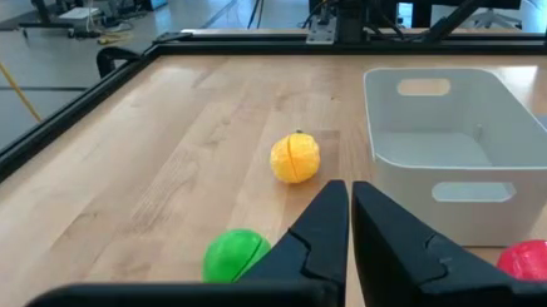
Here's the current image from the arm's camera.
Q1. If the green ball near (240, 247) is tapped gently on its right side as the camera sees it, so it shifts a bit, are the red ball near (535, 260) and the green ball near (240, 247) further apart or closer together afterwards?
A1. Further apart

Q2. If a tool sweeps the red ball near (535, 260) leftward in the camera image, does the red ball near (535, 260) get closer to the yellow fruit near (295, 150)?
A2. Yes

Q3. With two side-by-side cameras at this spot, which would have the smaller pixel offset between views: the red ball near (535, 260) or the yellow fruit near (295, 150)?
A3. The yellow fruit

Q4. If the gripper always grabs whichever remaining object is closest to the camera, would it grab the red ball near (535, 260) later than the yellow fruit near (295, 150)?
A4. No

